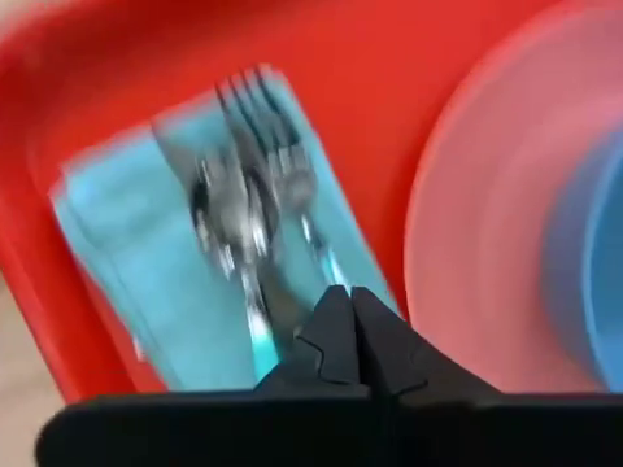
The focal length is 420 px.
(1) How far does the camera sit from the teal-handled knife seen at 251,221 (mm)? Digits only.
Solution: 206
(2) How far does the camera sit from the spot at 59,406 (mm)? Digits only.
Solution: 216
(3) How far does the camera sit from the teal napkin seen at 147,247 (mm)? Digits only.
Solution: 203
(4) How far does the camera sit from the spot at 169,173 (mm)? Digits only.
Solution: 202
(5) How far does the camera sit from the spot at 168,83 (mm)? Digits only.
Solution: 206
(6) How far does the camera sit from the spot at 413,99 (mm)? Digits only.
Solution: 211
